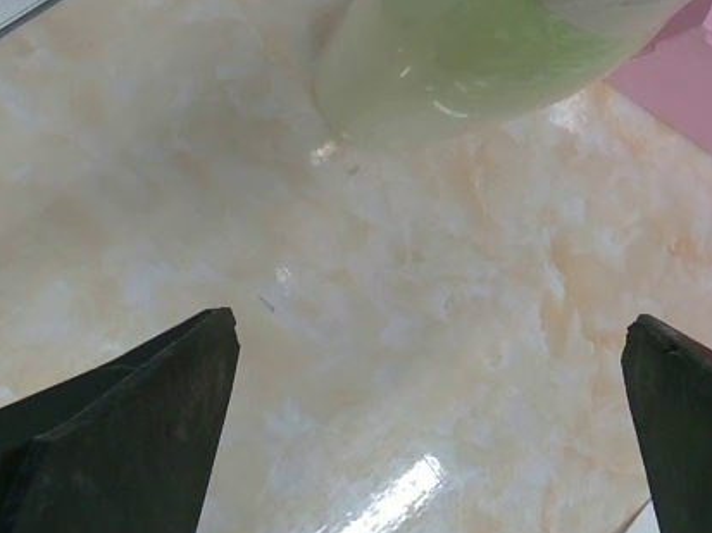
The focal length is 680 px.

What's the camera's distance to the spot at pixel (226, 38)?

25.2 centimetres or so.

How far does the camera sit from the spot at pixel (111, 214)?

Roughly 24.9 centimetres.

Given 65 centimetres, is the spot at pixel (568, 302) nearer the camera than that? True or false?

true

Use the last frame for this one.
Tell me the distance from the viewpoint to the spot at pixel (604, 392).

The camera is 29.4 centimetres from the spot at pixel (604, 392).

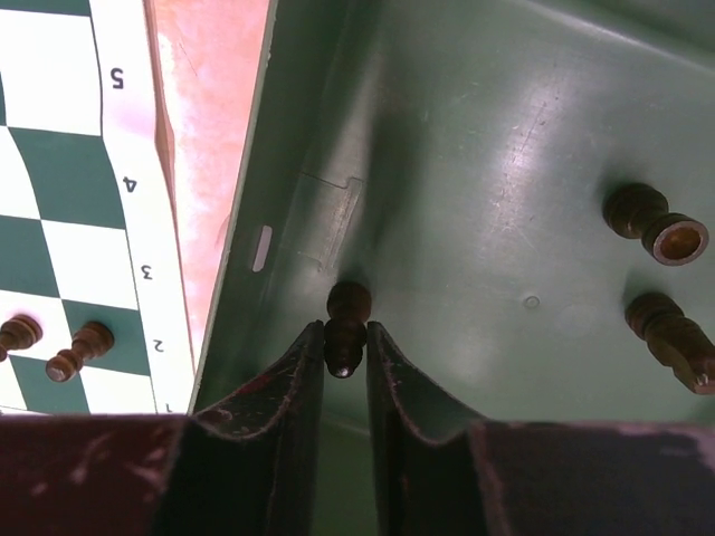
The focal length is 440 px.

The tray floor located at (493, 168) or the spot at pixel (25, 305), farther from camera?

The spot at pixel (25, 305) lies farther out.

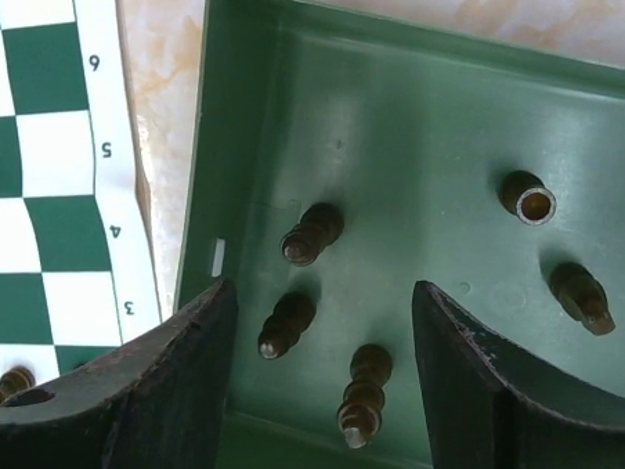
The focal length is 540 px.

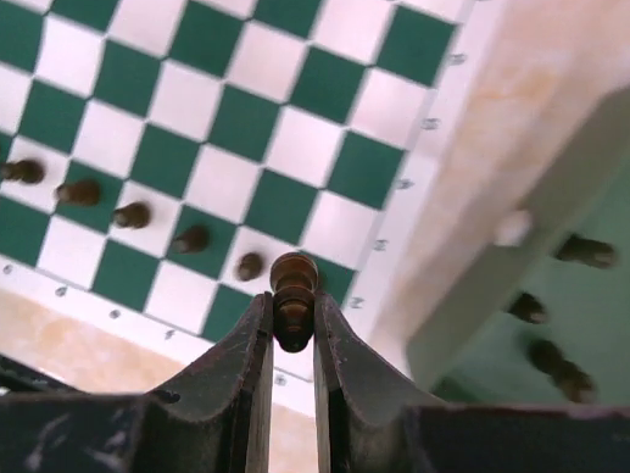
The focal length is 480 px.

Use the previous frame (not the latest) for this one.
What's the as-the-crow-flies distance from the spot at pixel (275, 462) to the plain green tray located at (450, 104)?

approx 16.8 centimetres

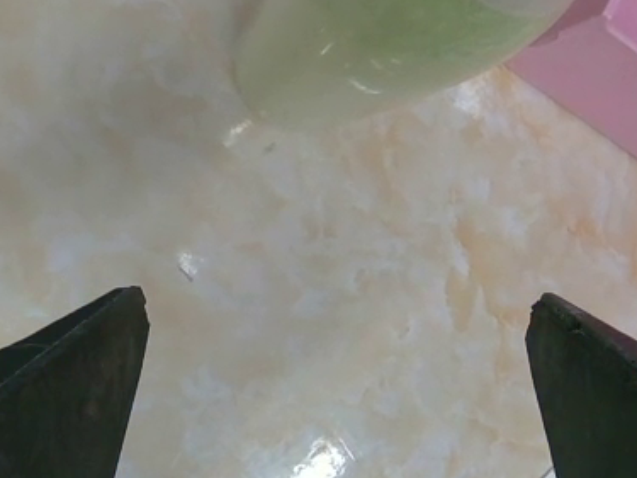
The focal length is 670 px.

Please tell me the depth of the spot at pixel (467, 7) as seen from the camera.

The depth is 14.3 centimetres.

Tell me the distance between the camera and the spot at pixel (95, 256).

25.6 centimetres from the camera.

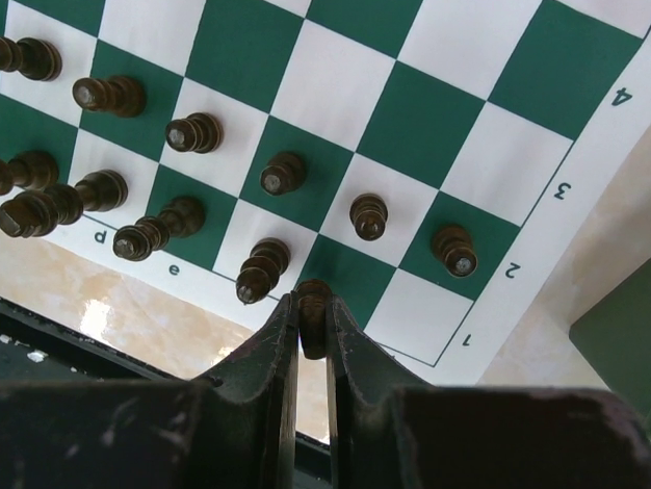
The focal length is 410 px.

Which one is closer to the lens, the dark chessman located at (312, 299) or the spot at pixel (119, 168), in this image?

The dark chessman located at (312, 299), by the look of it.

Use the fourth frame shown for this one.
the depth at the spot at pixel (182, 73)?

Roughly 27.4 centimetres from the viewpoint.

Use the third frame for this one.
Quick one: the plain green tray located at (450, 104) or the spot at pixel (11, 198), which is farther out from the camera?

The more distant is the spot at pixel (11, 198).

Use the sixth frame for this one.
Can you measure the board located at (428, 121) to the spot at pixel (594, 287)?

Roughly 10.0 centimetres in a straight line.

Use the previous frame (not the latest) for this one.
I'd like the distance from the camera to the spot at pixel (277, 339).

That's 27.8 centimetres.

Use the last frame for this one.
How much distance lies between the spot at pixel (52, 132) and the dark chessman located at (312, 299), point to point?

About 13.4 centimetres.

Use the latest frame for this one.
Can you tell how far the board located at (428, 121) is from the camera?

15.6 centimetres.

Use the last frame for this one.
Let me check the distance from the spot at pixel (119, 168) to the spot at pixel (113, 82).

That's roughly 3.8 centimetres.

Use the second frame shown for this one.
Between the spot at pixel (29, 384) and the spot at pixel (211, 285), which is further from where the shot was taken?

It's the spot at pixel (29, 384).

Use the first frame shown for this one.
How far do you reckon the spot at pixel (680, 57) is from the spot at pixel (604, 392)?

approx 14.6 centimetres

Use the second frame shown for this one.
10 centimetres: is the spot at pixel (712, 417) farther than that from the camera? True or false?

true

